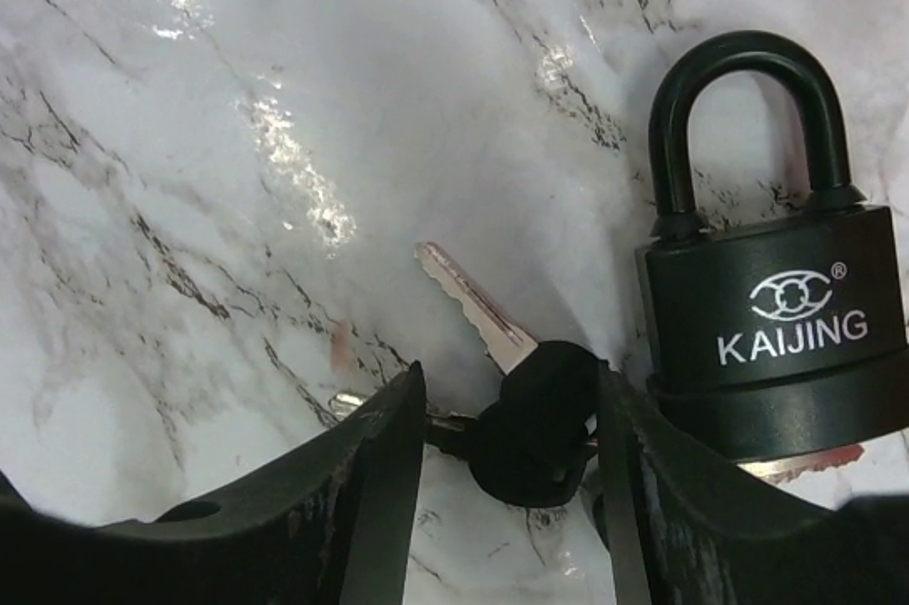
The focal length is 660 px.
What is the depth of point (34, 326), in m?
0.15
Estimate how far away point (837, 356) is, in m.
0.13
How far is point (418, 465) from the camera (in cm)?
13.9
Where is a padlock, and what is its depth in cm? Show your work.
Location: (782, 355)
Edges: (716, 39), (801, 454)
Size in pixels = √((801 - 716)² + (454 - 39)²) = 424 px
Physical size ≈ 8.7 cm
Depth = focal length · physical size / size in pixels = 660 · 8.7 / 424 = 13.5 cm
